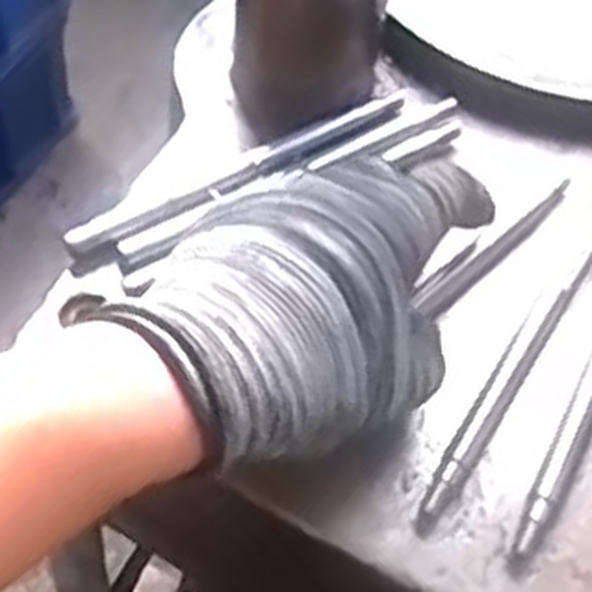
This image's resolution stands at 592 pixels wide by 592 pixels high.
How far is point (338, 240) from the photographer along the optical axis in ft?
1.310

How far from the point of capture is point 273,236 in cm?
40.7

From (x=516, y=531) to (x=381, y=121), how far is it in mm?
188

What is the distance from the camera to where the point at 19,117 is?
975mm

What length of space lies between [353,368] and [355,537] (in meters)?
0.084

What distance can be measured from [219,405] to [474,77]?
24.5 centimetres

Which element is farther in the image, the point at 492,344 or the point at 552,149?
the point at 552,149

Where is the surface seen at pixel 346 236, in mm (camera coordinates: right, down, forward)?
(16, -19, 400)

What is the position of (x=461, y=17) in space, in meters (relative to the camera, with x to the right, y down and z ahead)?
(0.074, -0.126, 0.554)

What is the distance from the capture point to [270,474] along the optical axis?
0.455 metres

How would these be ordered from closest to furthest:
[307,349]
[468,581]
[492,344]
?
[307,349] < [468,581] < [492,344]

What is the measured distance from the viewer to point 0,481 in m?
0.340

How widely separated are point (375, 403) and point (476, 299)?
10.8cm

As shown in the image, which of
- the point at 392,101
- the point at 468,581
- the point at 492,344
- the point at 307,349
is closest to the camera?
the point at 307,349

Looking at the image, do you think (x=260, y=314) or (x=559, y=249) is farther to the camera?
(x=559, y=249)

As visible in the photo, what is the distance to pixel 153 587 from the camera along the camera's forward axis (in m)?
0.831

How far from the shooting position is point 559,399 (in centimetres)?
47.5

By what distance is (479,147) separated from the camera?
537mm

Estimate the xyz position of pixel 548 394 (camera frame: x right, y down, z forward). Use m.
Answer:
(0.096, 0.038, 0.475)

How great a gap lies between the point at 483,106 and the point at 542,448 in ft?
0.541

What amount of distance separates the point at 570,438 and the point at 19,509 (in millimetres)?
218

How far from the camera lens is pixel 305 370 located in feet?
1.262
